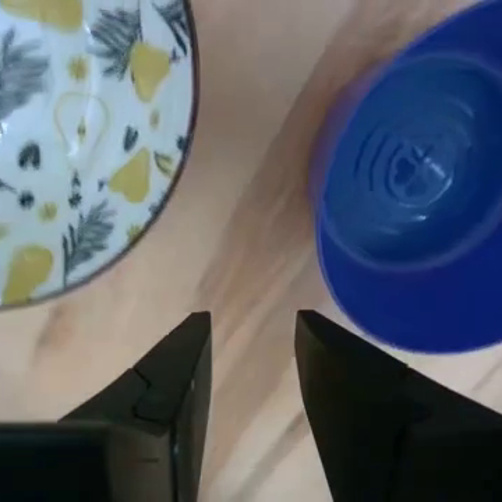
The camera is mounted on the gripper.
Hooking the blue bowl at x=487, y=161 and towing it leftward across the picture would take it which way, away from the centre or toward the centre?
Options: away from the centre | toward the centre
toward the centre

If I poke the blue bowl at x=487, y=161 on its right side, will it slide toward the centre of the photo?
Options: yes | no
yes

